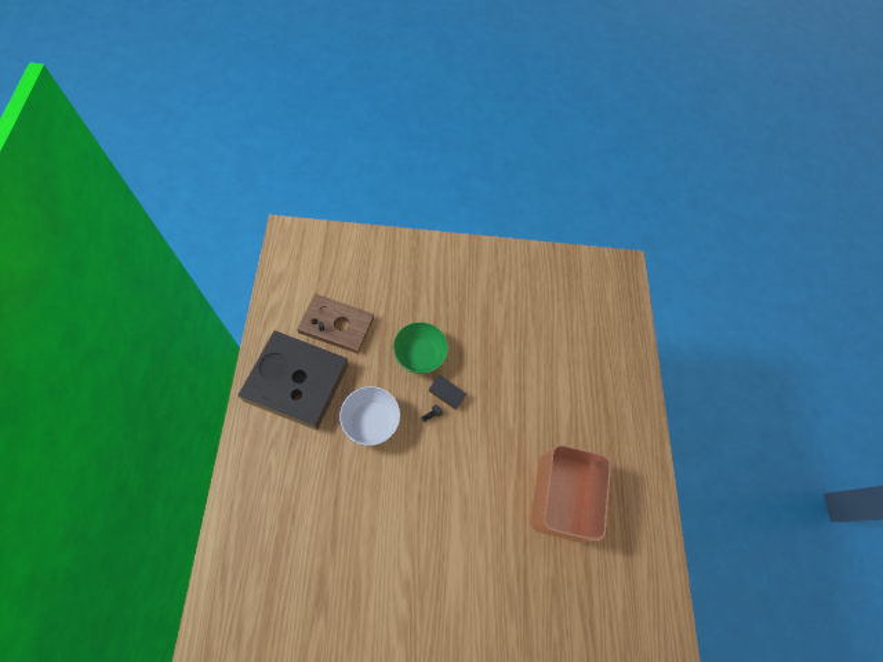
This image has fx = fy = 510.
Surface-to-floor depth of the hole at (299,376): 2.4 centimeters
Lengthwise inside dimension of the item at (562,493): 12.9 centimeters
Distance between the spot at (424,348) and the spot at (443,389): 9.2 centimeters
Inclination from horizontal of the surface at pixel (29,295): 90 deg
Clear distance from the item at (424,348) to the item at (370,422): 5.5 centimeters
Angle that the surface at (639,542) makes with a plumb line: 90 deg
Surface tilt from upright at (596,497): 1 deg
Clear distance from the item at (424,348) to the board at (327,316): 5.8 centimeters
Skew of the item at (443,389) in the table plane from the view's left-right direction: 34 deg
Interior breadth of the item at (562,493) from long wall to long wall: 9.3 centimeters
